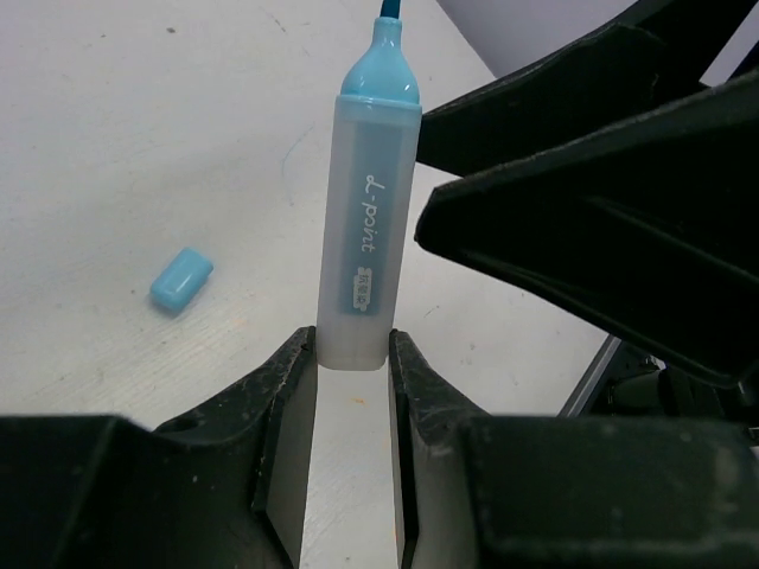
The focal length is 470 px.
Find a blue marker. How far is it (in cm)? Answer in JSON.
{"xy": [377, 112], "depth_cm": 12.0}
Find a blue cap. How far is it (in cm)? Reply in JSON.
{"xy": [180, 281], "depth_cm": 29.8}
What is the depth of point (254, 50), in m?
0.427
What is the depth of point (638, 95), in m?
0.138
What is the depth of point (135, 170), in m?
0.329
